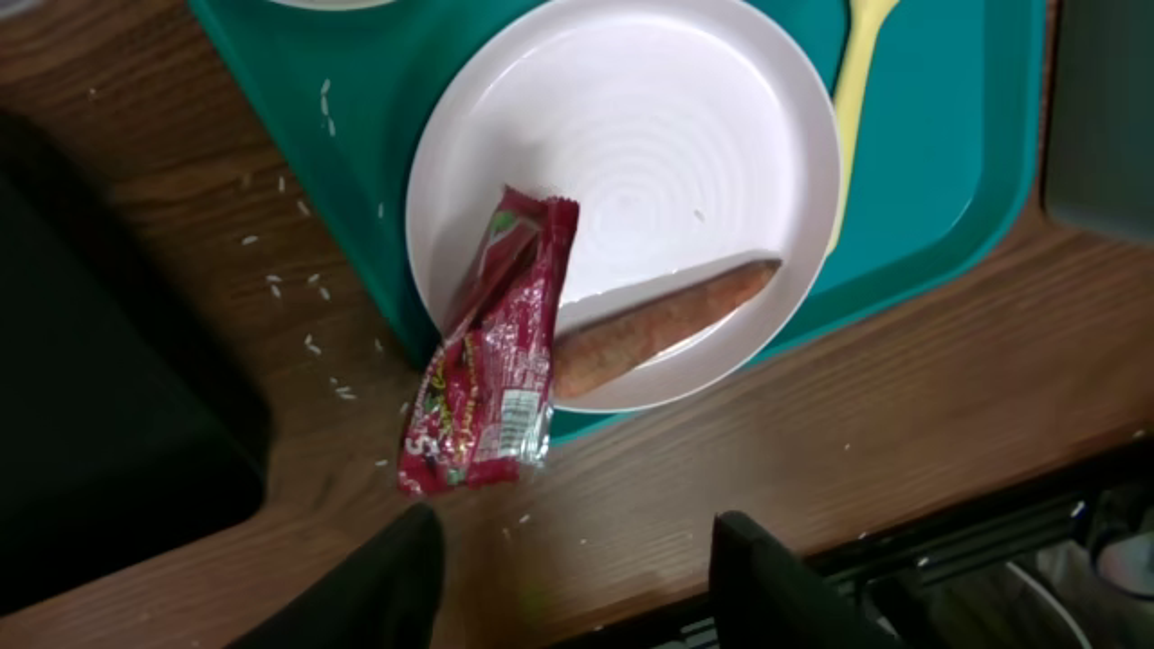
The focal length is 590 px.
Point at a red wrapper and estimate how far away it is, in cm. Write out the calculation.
Position in the image: (475, 438)
Edges: (468, 484), (514, 190)
Apparent size = sqrt((514 - 468)^2 + (484 - 190)^2) = 298 px
Actual size ≈ 12.7 cm
Distance = focal length * actual size / apparent size = 590 * 12.7 / 298 = 25.1 cm
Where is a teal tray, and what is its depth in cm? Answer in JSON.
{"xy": [943, 172], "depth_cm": 28.7}
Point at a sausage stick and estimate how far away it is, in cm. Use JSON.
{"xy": [603, 350], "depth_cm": 27.3}
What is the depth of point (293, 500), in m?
0.313
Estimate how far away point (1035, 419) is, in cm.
39.7
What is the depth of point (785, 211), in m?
0.272
